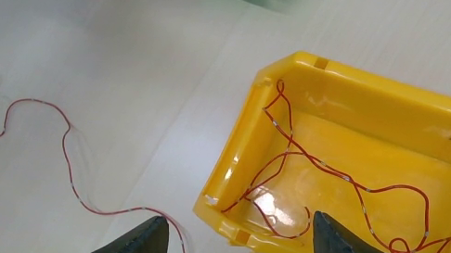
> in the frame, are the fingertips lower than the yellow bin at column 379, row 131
yes
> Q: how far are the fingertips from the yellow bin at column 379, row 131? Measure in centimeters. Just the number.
15.7
